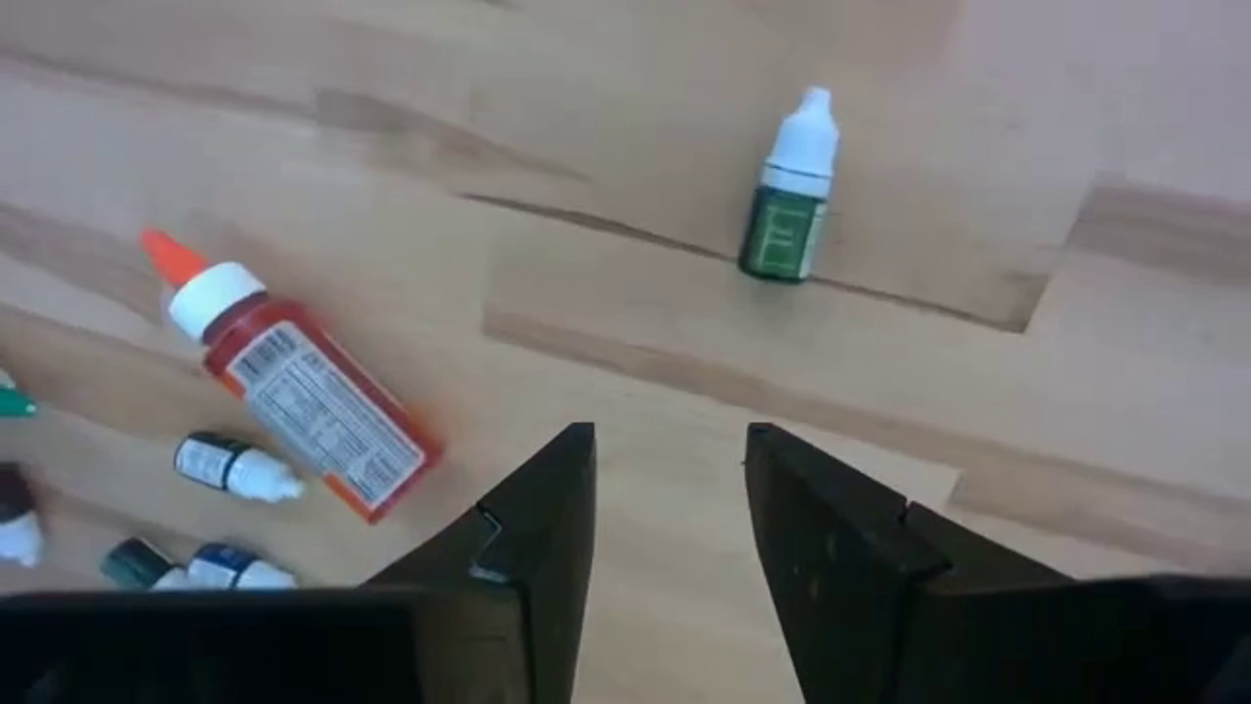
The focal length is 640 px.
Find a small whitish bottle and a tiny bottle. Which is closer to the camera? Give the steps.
Small whitish bottle: pixel (219, 460), depth ≈ 23.7 cm
Tiny bottle: pixel (796, 176), depth ≈ 15.7 cm
Depths: 15.7 < 23.7
Answer: tiny bottle
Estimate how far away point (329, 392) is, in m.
0.199
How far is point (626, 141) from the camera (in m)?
0.180
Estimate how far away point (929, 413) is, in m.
0.185
